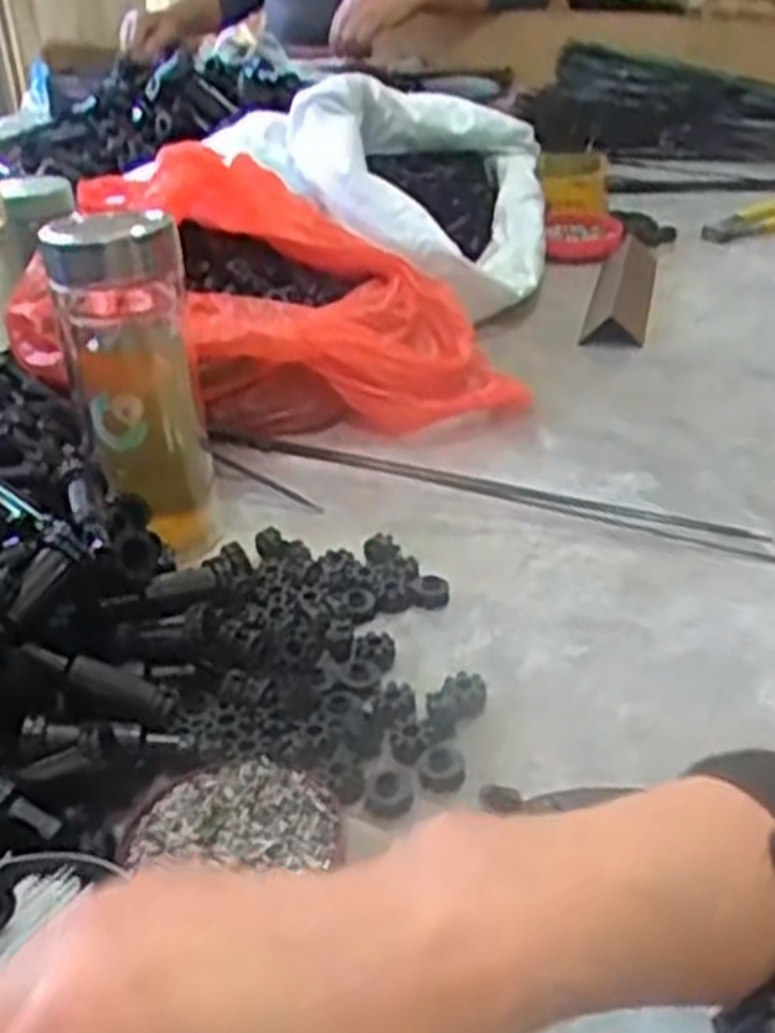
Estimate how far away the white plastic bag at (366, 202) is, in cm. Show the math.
Opposite edges: (249, 114), (529, 297)
Actual size ≈ 29.9 cm
Size in the image = √((529 − 249)² + (297 − 114)²) = 334 px
Focal length ≈ 1090 px
Depth = focal length × actual size ÷ size in the image = 1090 × 29.9 ÷ 334 = 97.6 cm
